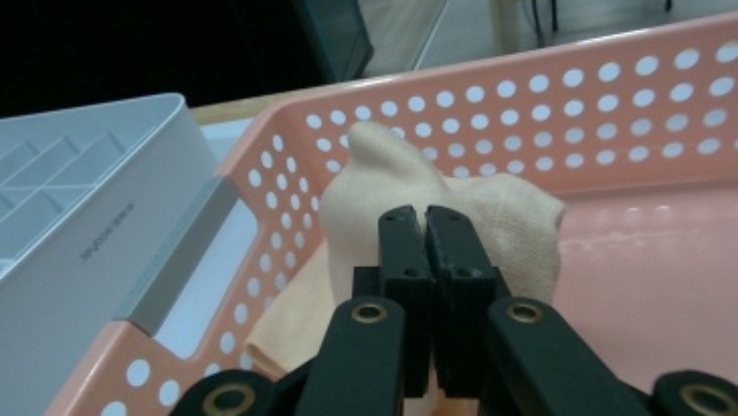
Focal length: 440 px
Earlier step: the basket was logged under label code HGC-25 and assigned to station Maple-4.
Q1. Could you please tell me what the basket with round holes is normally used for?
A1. Storing or carrying household items

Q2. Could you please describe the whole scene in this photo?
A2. A black robotic gripper is in front of a crumpled beige cloth in a pinkish-orange basket with round holes in its sides. To the left is a white container with divided compartments, and part of the floor can be seen in the background.

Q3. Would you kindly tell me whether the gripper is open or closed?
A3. The gripper looks closed, with its two fingers together.

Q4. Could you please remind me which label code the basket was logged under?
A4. HGC-25

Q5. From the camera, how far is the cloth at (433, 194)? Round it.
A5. The cloth at (433, 194) sits about 0.11 m away.

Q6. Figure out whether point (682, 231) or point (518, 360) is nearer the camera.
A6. Going with point (518, 360).

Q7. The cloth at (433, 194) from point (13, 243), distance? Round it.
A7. Around 0.35 m.

